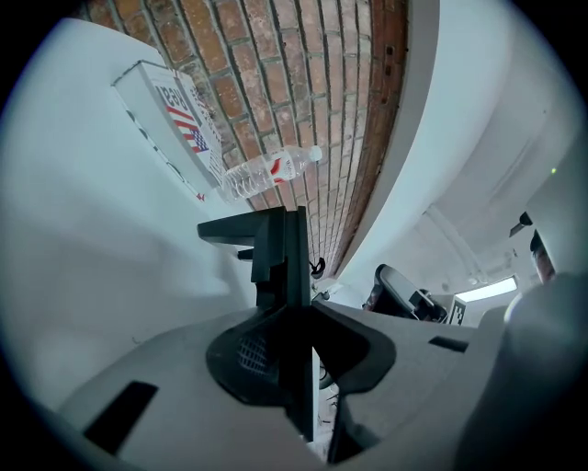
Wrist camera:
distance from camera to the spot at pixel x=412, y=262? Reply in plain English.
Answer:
Roughly 1.914 m.
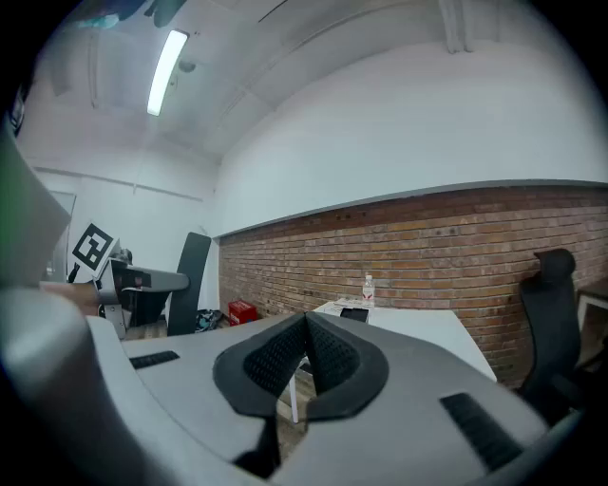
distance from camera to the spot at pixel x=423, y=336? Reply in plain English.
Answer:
Roughly 0.439 m.
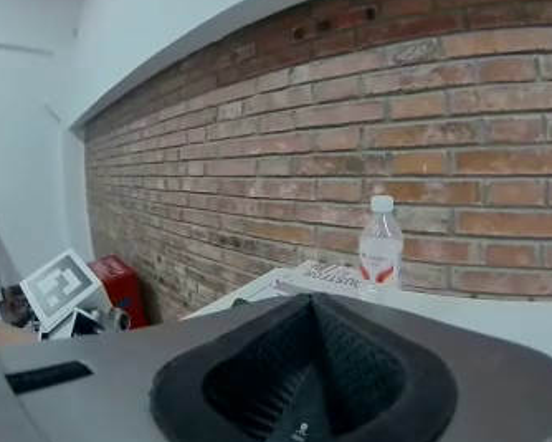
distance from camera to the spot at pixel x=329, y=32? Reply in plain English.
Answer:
Roughly 0.482 m.
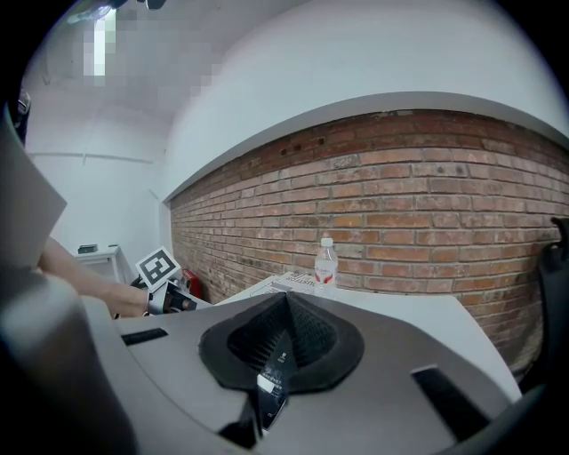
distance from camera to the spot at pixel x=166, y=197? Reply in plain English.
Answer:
Roughly 1.584 m.
